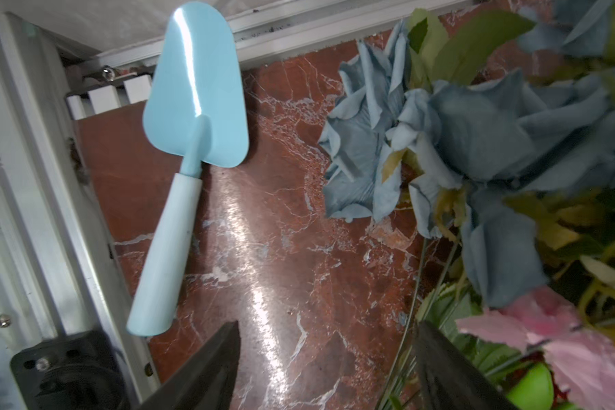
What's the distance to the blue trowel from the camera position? 0.154 metres
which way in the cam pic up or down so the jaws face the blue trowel up
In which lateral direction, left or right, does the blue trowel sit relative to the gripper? left
